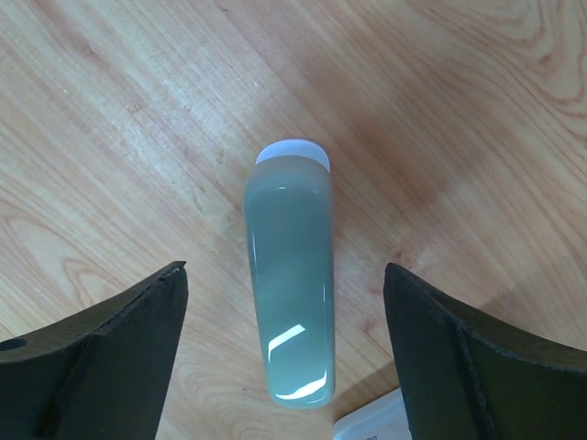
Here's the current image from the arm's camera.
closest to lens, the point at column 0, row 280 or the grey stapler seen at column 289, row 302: the grey stapler seen at column 289, row 302
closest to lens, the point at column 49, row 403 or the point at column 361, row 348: the point at column 49, row 403
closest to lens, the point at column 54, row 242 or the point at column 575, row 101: the point at column 575, row 101
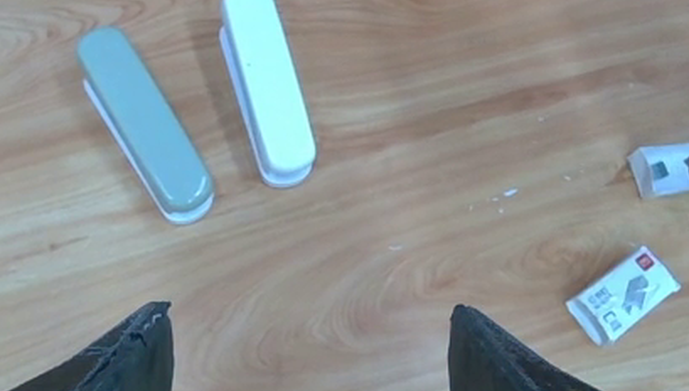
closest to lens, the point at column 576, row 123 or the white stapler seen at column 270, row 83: the white stapler seen at column 270, row 83
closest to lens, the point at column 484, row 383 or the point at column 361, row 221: the point at column 484, row 383
